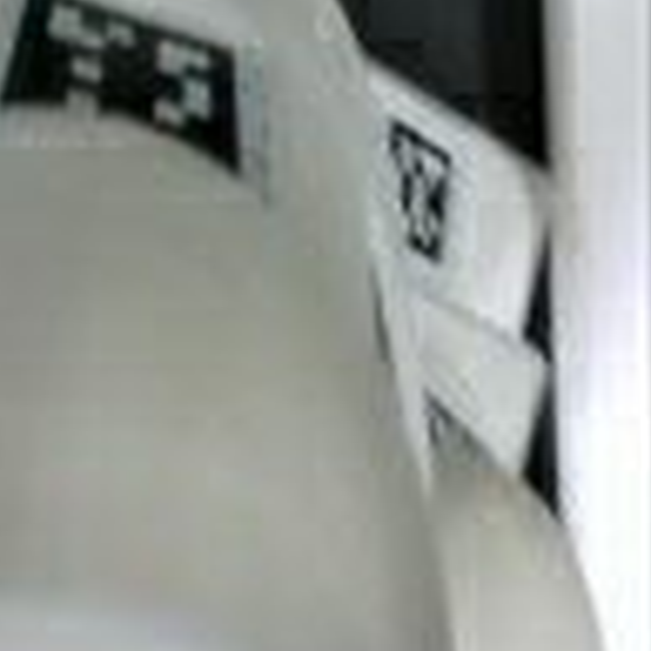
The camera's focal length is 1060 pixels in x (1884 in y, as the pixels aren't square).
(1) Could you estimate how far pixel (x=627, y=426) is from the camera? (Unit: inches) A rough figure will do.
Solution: roughly 12 in
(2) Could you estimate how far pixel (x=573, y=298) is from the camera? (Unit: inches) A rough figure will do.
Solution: roughly 12 in
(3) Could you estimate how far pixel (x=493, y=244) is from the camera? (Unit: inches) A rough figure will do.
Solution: roughly 12 in
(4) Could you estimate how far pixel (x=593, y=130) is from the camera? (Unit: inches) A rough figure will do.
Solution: roughly 11 in
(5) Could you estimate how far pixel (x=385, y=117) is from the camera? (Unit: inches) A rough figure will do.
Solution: roughly 11 in
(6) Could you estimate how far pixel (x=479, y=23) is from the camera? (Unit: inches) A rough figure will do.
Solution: roughly 12 in
